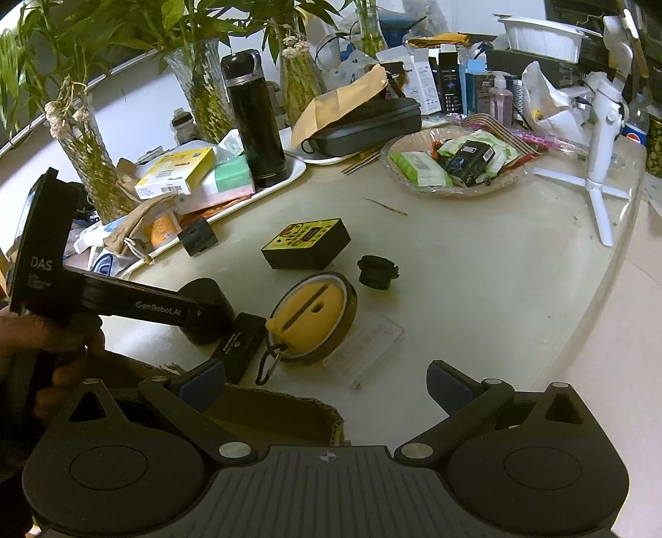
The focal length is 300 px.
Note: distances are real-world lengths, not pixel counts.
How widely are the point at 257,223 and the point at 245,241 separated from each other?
0.042m

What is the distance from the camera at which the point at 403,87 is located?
0.601m

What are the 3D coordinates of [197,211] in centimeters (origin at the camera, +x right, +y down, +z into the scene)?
(-21.8, -12.8, 48.2)

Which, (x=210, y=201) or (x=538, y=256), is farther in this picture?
(x=210, y=201)

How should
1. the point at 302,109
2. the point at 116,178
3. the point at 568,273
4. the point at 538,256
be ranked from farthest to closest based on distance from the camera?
the point at 302,109 → the point at 116,178 → the point at 538,256 → the point at 568,273

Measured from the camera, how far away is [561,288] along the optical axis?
255mm

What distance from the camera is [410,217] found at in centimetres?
37.6

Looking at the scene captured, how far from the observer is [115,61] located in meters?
0.587

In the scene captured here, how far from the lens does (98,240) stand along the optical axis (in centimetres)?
47.1

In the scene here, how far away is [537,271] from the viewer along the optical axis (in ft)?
0.906

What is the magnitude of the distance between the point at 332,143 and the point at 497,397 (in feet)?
1.617

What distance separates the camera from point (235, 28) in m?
0.361

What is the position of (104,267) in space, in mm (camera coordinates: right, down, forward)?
(-318, -29, 360)

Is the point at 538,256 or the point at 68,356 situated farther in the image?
the point at 538,256

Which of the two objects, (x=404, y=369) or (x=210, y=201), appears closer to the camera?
(x=404, y=369)

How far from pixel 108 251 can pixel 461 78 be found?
0.784 m

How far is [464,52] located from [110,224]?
832 mm

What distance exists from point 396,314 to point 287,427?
144 millimetres

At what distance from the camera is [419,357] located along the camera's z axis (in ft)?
0.798

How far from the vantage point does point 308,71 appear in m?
0.566

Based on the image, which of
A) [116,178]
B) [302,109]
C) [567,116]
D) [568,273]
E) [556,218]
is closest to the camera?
[568,273]

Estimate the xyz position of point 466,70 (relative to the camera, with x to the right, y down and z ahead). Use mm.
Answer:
(311, -481, 513)

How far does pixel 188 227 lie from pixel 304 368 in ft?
0.871
